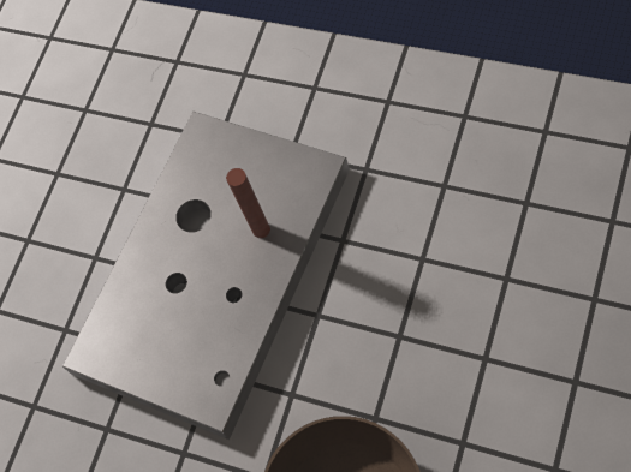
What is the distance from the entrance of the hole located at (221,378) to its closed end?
around 0.004 meters
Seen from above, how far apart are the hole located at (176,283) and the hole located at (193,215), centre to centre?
around 0.040 meters
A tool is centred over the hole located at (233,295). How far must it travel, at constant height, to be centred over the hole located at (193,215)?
around 0.053 meters
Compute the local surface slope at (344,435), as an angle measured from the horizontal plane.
around 65 deg
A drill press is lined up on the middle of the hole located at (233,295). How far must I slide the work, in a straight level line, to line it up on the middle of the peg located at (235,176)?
around 0.039 meters
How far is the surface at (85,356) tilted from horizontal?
around 0 deg
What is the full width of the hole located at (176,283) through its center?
around 0.012 meters
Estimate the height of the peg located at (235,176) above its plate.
around 0.063 meters
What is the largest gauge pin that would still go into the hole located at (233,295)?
around 0.009 meters
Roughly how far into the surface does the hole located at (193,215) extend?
around 0.012 meters
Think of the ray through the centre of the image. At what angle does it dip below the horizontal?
around 65 deg
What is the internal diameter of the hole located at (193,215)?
around 0.020 meters
